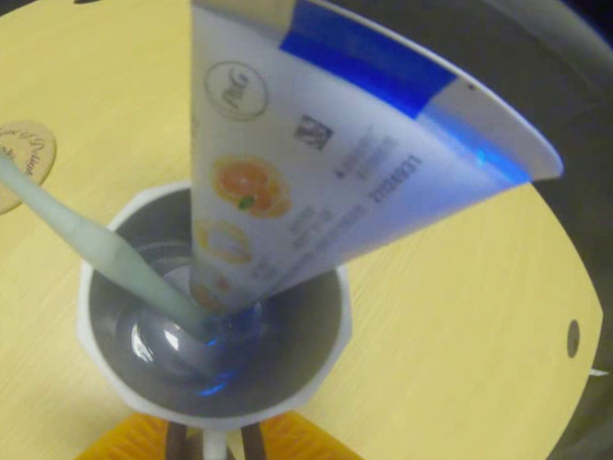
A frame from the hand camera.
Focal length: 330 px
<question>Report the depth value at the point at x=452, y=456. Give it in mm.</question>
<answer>186</answer>
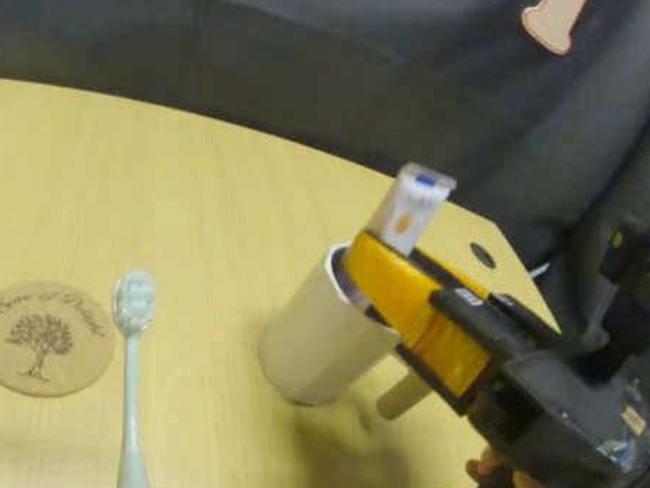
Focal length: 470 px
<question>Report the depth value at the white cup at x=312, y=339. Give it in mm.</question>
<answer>316</answer>
